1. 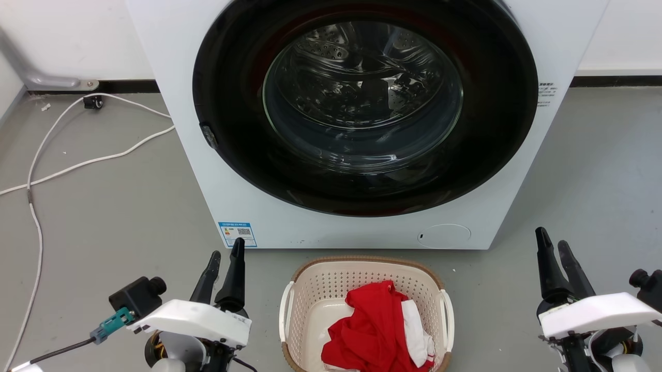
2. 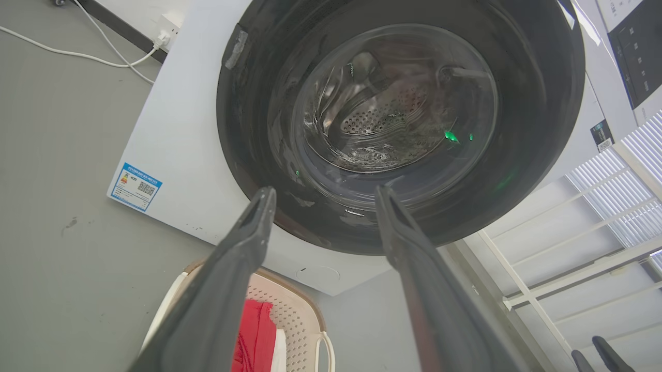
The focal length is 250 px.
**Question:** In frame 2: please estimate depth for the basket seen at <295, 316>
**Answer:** Roughly 52.8 cm.

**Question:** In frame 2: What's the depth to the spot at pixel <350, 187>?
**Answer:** Roughly 49.2 cm.

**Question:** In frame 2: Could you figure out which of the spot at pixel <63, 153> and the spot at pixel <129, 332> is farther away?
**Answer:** The spot at pixel <63, 153>.

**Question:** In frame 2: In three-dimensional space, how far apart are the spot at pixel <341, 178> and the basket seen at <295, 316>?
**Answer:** Roughly 30.5 cm.

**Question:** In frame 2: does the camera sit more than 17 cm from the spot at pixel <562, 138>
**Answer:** Yep.

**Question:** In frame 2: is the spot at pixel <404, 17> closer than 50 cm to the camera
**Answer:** Yep.

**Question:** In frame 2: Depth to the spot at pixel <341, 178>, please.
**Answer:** Roughly 48.9 cm.

